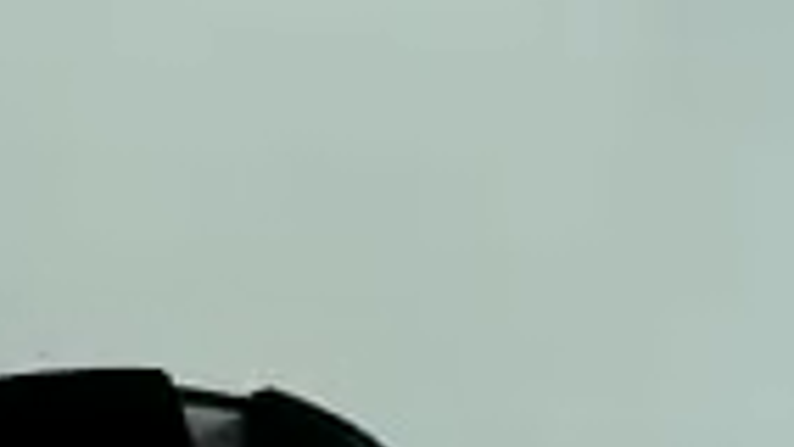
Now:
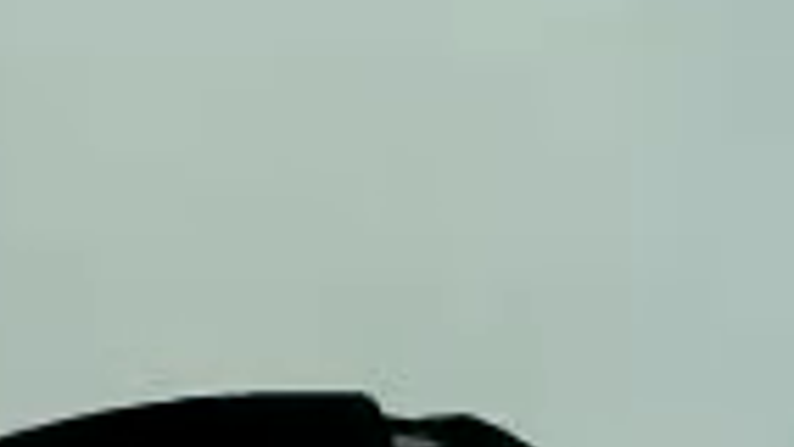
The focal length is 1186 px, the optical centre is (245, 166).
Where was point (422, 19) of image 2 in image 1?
[358, 29]
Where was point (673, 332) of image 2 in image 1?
[633, 293]
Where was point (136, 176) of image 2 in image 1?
[69, 219]
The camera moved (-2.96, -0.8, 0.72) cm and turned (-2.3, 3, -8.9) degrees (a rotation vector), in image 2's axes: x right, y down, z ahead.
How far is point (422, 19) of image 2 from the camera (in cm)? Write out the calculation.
Same point in image 1: (358, 29)
Lens distortion: small
With the camera's turn undone = (358, 29) rotated by (2.3, -3, 8.9) degrees = (320, -4)
Shift in x = 320 - 422 = -102 px
Pixels from centre = 320 - 245 = 75 px
Depth = (focal length * move right - pixels from centre * move ahead) / shift = (1186 * (-2.96) - 75 * 0.72) / (-102) = (-3510.56 - 54) / (-102) = -3564.56 / (-102) = 34.9 cm
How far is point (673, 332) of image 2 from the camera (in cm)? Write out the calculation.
Same point in image 1: (633, 293)
Lens distortion: too large to triangulate
Depth: about 27.0 cm
